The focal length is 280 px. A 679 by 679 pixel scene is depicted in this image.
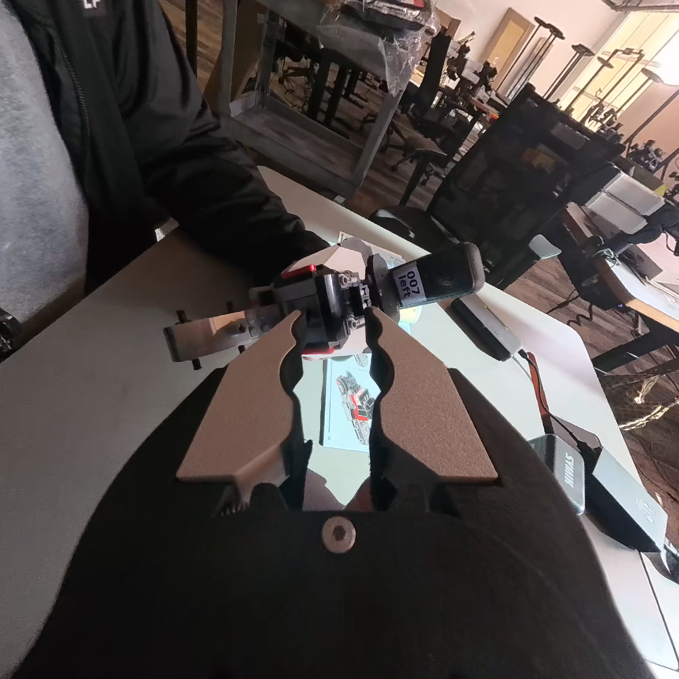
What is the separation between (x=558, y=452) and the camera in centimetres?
31.1

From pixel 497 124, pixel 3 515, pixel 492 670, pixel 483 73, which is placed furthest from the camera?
pixel 483 73

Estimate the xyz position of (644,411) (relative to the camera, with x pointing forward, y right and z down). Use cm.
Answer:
(128.7, 137.6, 32.7)

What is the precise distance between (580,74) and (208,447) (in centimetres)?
788.8

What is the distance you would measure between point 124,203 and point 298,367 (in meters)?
0.344

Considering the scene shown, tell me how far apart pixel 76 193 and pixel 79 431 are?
8.39 inches

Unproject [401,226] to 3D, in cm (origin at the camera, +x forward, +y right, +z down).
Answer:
(119.1, 26.1, -47.4)

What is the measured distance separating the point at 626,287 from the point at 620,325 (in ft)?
10.229

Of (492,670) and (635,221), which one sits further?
(635,221)

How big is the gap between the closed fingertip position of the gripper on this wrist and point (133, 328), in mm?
235

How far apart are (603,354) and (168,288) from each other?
5.260 ft

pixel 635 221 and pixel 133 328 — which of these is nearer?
pixel 133 328

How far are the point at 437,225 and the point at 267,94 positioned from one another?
162.4cm

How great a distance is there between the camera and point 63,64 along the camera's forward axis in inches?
8.05

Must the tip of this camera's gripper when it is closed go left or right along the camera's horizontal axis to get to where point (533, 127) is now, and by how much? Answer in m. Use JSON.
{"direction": "right", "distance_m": 0.742}

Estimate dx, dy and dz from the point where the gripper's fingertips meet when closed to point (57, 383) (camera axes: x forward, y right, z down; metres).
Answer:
(0.077, -0.226, 0.051)

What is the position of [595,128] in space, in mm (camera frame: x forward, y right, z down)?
(4469, 4014, -3315)

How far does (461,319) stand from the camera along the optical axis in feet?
1.613

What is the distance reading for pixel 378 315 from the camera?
125 mm

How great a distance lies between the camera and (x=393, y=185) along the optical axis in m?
2.873

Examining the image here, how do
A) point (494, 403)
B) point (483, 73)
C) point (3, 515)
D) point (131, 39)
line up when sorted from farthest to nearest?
point (483, 73) > point (494, 403) > point (131, 39) > point (3, 515)

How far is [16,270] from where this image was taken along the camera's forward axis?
22.6 cm

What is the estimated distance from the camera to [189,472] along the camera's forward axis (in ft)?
0.209

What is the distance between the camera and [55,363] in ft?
0.776

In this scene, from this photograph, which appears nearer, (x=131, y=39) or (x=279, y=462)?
(x=279, y=462)

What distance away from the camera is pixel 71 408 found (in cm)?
22.4

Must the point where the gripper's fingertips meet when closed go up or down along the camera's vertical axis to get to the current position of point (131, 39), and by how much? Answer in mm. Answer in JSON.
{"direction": "up", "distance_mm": 237}
